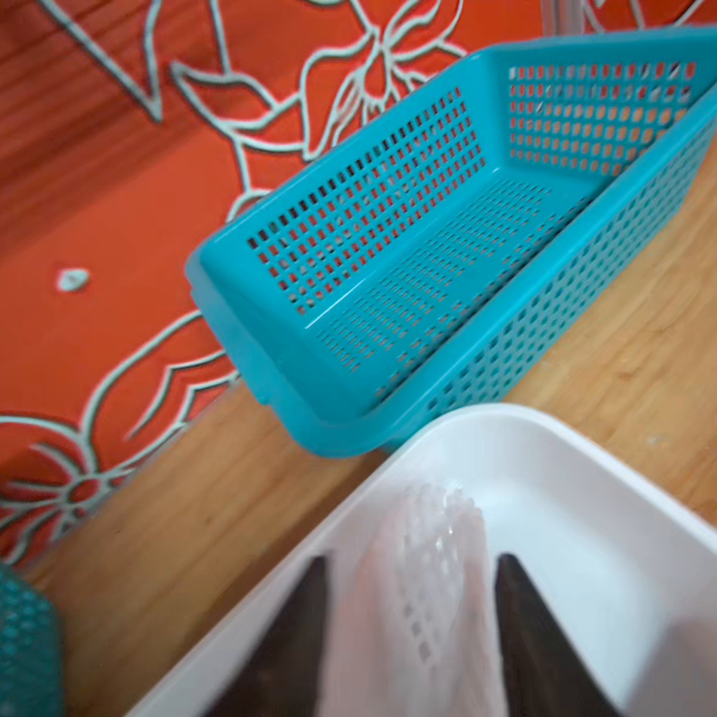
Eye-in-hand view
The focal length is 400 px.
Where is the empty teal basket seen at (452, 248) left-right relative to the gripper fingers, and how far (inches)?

1.5 inches right

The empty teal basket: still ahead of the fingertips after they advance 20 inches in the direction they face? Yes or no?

No

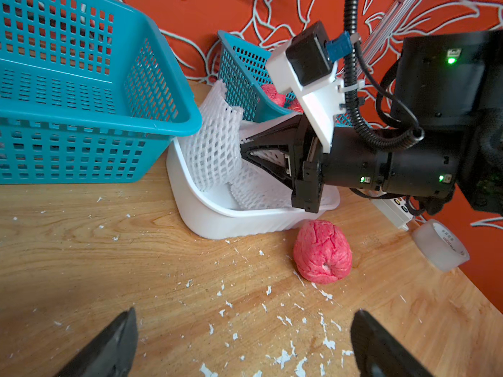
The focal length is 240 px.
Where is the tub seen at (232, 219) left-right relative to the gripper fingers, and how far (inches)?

0.5 inches left

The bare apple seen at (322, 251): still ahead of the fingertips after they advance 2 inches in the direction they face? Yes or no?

Yes

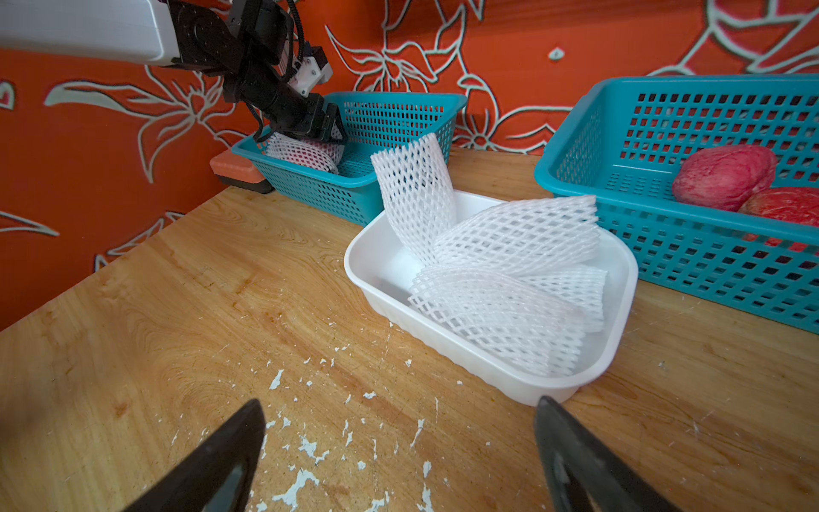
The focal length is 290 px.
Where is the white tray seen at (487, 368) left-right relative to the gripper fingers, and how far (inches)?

2.5 inches right

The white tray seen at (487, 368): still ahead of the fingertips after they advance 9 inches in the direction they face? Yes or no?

No

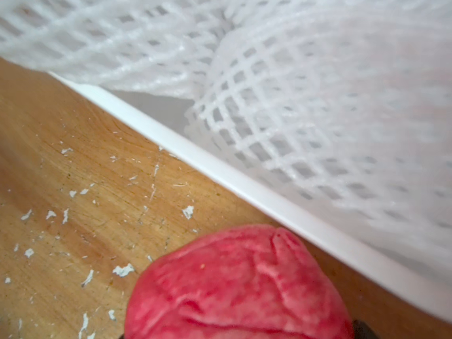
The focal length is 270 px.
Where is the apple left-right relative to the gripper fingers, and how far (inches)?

0.1 inches left

